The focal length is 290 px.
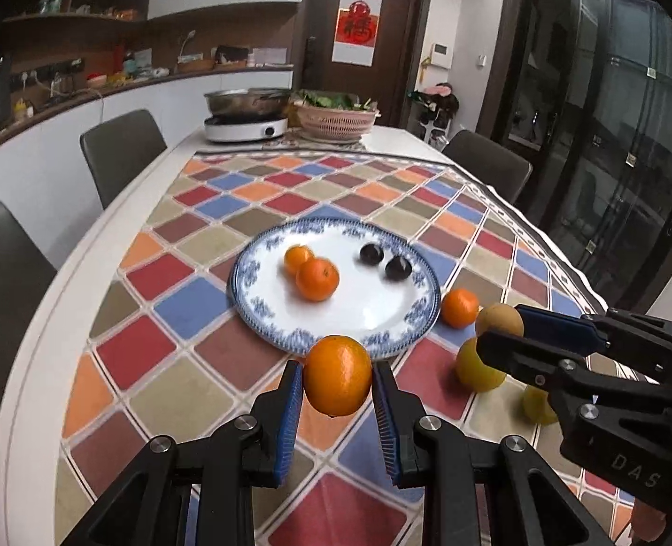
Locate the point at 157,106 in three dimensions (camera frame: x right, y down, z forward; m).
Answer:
(-1.112, -1.075, 1.342)

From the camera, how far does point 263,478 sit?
2.38 inches

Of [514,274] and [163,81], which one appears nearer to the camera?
[514,274]

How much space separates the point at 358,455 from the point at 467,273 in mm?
274

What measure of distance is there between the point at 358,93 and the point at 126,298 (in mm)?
2422

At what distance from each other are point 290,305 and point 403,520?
0.681ft

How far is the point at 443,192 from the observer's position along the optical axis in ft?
1.897

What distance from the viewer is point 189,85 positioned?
4.606 ft

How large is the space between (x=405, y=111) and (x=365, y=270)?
2.270 meters

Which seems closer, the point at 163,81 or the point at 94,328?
the point at 94,328

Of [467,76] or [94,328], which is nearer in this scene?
[94,328]

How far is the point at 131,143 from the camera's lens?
652mm

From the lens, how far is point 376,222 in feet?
1.382

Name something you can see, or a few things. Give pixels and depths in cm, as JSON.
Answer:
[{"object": "orange", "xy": [338, 375], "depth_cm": 10.7}, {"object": "chequered tablecloth", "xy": [152, 278], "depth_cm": 28.1}]

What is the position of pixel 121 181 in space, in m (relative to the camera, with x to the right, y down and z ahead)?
(-0.594, -0.269, 0.613)

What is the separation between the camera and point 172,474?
52 mm

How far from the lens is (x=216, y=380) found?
0.203 metres

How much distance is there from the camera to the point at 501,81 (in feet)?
4.541
